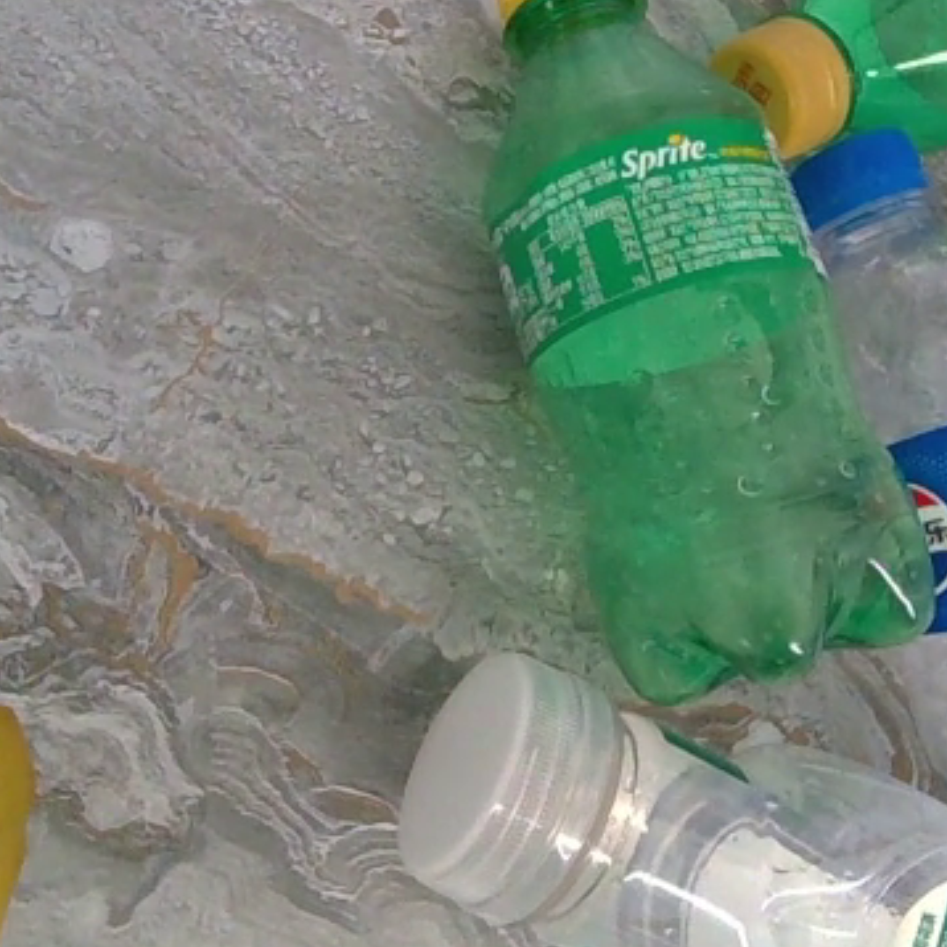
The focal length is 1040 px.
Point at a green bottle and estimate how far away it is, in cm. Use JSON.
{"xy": [755, 533], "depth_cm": 17.1}
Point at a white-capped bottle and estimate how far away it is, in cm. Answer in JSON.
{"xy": [776, 871], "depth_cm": 17.1}
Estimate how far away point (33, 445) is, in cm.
17.9
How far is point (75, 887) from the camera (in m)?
0.166
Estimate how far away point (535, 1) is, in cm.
21.7
